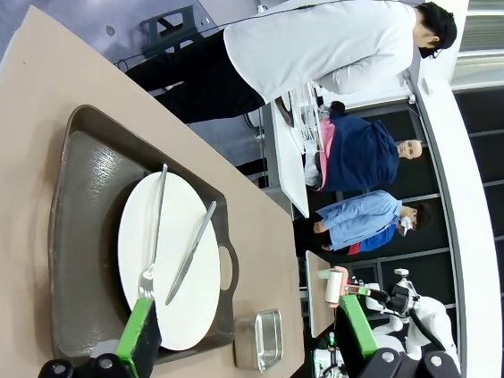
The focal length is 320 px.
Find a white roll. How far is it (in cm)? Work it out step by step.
Position in the image: (336, 277)
Endpoints: (331, 303), (336, 272)
Size in the image = √((336 − 331)² + (303 − 272)²) = 31 px
True size ≈ 10.4 cm
Depth = focal length × true size ÷ size in the image = 320 × 10.4 ÷ 31 = 107.4 cm
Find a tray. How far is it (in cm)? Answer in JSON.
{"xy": [105, 160], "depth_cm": 37.3}
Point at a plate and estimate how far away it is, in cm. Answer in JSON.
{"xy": [185, 321], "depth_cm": 45.2}
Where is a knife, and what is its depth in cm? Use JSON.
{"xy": [187, 261], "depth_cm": 48.6}
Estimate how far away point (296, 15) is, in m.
0.92
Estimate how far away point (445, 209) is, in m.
3.88
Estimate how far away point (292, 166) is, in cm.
157.5
